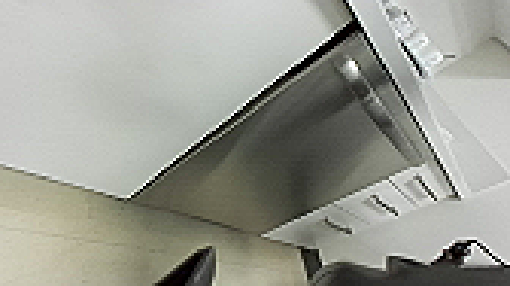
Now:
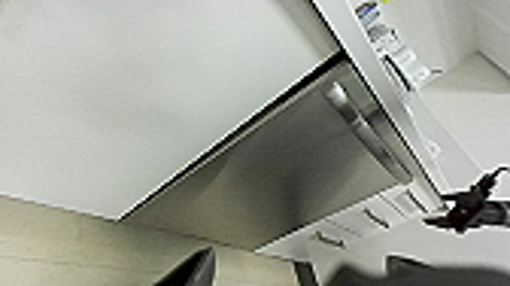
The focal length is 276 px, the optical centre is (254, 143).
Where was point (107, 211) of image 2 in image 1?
[116, 189]
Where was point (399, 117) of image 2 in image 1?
[411, 94]
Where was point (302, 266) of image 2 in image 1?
[308, 252]
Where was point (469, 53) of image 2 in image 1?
[484, 37]
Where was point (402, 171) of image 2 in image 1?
[414, 154]
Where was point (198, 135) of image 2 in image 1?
[207, 111]
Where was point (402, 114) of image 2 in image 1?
[414, 91]
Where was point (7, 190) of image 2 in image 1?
[20, 165]
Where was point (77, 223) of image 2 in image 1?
[88, 200]
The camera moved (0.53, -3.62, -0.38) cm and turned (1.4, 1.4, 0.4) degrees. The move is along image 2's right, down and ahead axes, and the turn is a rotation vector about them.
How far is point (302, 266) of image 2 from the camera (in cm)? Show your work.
Match in image 1: (308, 252)
Lens distortion: small
Corrected for the turn = (308, 252) rotated by (-1.4, -1.4, -0.4) degrees = (302, 259)
Disparity in y = 259 - 266 = -7 px, too small to triangulate
Depth ~ 151.2 cm
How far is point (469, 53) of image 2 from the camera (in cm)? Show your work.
Match in image 1: (484, 37)
Lens distortion: small
Corrected for the turn = (484, 37) rotated by (-1.4, -1.4, -0.4) degrees = (470, 45)
Disparity in y = 45 - 53 = -8 px, too small to triangulate
Depth ~ 142.4 cm
